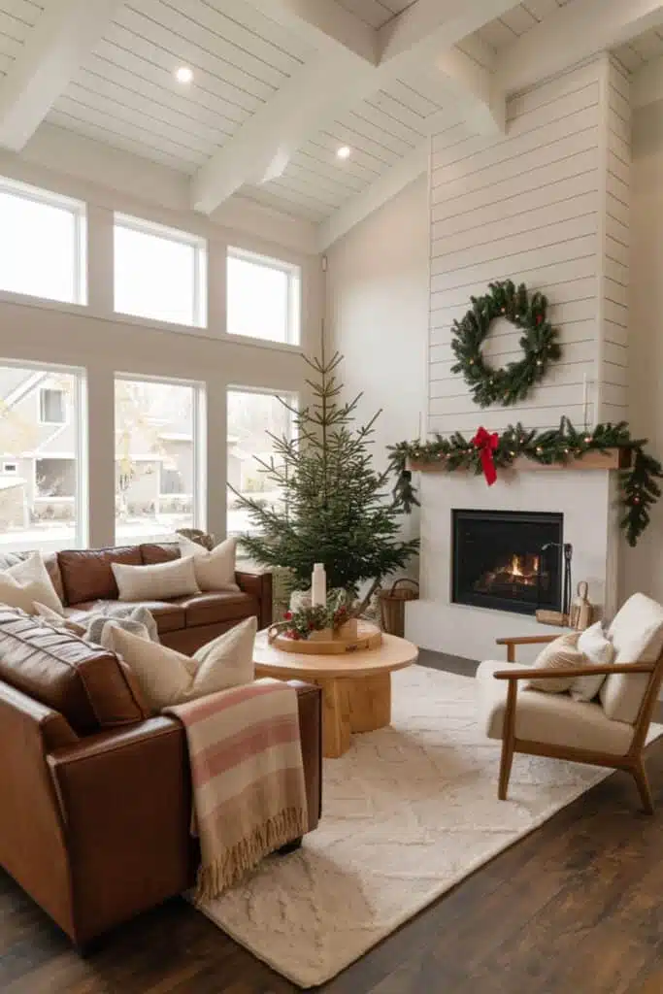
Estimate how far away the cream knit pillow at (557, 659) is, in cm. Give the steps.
Edge pixels: (574, 633), (544, 693)
Actual size ≈ 31.2 cm
Apparent size = sqrt((574 - 544)^2 + (693 - 633)^2) = 67 px
Focal length ≈ 680 px
Depth = focal length * actual size / apparent size = 680 * 31.2 / 67 = 316.7 cm
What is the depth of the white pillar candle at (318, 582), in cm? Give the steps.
Edge pixels: (318, 563), (318, 607)
Actual size ≈ 26.0 cm
Apparent size = 607 - 563 = 44 px
Depth = focal length * actual size / apparent size = 680 * 26.0 / 44 = 401.8 cm
